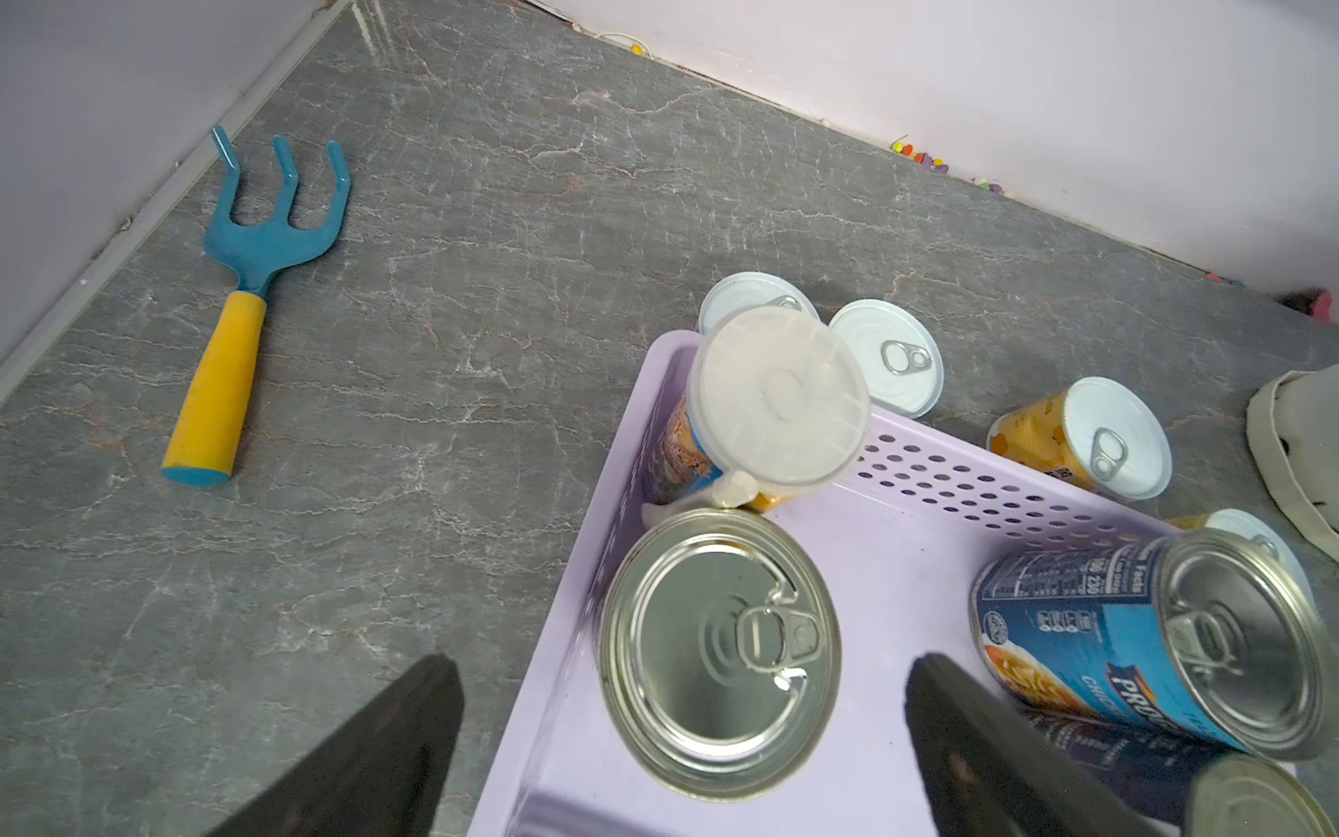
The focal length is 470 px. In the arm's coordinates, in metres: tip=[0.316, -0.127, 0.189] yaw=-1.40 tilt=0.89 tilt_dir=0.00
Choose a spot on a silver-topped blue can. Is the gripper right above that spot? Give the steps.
Silver-topped blue can: pixel (720, 651)
Going straight down, the gripper lands at: (639, 660)
Error right in the picture ≈ 0.026 m
Error up in the picture ≈ 0.002 m
Picture right, in the arm's axes = (cos(yaw), sin(yaw)) = (cos(-1.40), sin(-1.40)) = (0.170, -0.985)
Picture up, in the arm's axes = (-sin(yaw), cos(yaw)) = (0.985, 0.170)
Move = error right * picture right + error up * picture up = 0.026 * (0.170, -0.985) + 0.002 * (0.985, 0.170) = (0.006, -0.025) m
Goal = tip + move = (0.316, -0.127) + (0.006, -0.025) = (0.322, -0.152) m
Distance to move = sqrt(0.006^2 + (-0.025)^2) = 0.026 m
Lined up (within 0.02 m)? 0.026 >= 0.02, so no
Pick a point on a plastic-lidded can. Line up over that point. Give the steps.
Plastic-lidded can: pixel (778, 406)
Going straight down, the gripper lands at: (639, 660)
Error right in the picture ≈ 0.042 m
Error up in the picture ≈ 0.073 m
Picture right, in the arm's axes = (cos(yaw), sin(yaw)) = (cos(-1.40), sin(-1.40)) = (0.170, -0.985)
Picture up, in the arm's axes = (-sin(yaw), cos(yaw)) = (0.985, 0.170)
Move = error right * picture right + error up * picture up = 0.042 * (0.170, -0.985) + 0.073 * (0.985, 0.170) = (0.079, -0.029) m
Goal = tip + move = (0.316, -0.127) + (0.079, -0.029) = (0.395, -0.156) m
Distance to move = sqrt(0.079^2 + (-0.029)^2) = 0.084 m
Lined up before moving (within 0.02 m)? 0.084 >= 0.02, so no
